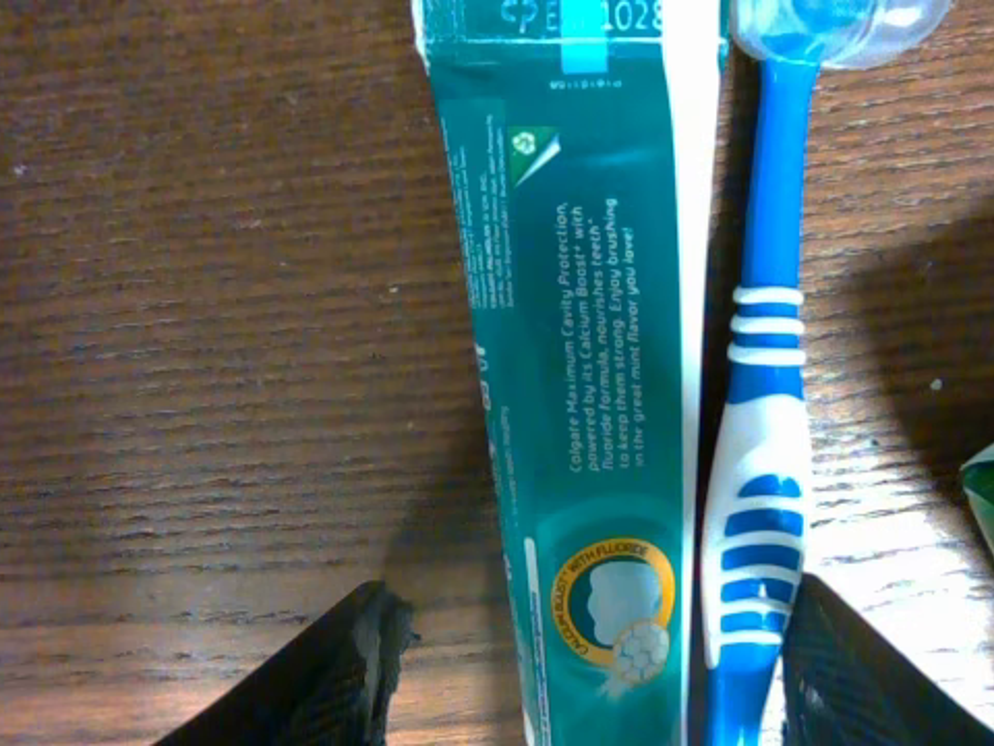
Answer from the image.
> Trimming the picture from its right side, which would disappear sooner: the toothpaste tube near (x=574, y=81) or the blue toothbrush near (x=804, y=34)?
a. the toothpaste tube
b. the blue toothbrush
b
> Suppose this picture is shown in an ordinary, unmirrored preview. Does the blue toothbrush near (x=804, y=34) appear on the left or right side of the toothpaste tube near (x=574, y=81)?
a. right
b. left
a
